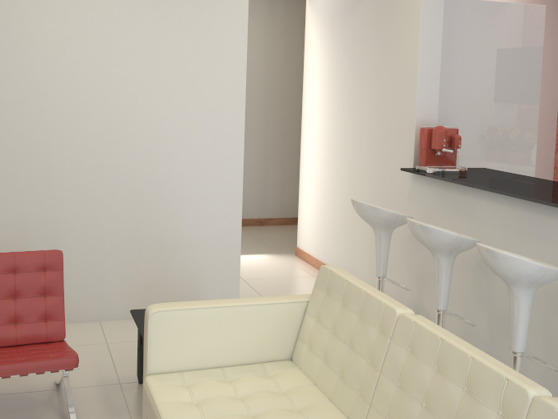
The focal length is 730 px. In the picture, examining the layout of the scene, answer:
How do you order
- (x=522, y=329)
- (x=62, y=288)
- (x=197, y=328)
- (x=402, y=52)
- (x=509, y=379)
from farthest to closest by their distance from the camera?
(x=402, y=52), (x=62, y=288), (x=522, y=329), (x=197, y=328), (x=509, y=379)

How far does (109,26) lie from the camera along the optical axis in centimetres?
513

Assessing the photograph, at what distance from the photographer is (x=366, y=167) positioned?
624 cm

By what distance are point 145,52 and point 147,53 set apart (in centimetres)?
2

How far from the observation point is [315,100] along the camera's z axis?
23.8 feet

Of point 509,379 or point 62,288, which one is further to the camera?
point 62,288

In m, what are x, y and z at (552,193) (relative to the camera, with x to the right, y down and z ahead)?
(1.60, -0.09, 4.33)

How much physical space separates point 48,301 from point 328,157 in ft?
11.6

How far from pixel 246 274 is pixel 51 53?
9.58 feet

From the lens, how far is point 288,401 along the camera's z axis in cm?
320

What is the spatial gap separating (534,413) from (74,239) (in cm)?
388

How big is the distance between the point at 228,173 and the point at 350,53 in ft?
5.74

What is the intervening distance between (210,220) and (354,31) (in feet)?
7.16

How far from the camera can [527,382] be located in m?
2.25

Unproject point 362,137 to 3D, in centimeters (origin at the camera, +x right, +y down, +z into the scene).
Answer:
(72, -62, 630)

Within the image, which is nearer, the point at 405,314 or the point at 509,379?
the point at 509,379

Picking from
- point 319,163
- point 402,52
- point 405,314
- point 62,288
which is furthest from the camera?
point 319,163

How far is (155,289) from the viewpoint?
5.58 m

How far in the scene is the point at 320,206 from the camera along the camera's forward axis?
722 cm

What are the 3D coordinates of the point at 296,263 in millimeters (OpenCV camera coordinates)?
(179, 543, 7544)

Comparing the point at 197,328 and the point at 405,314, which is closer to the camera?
the point at 405,314

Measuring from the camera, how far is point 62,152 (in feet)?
17.0

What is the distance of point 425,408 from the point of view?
103 inches
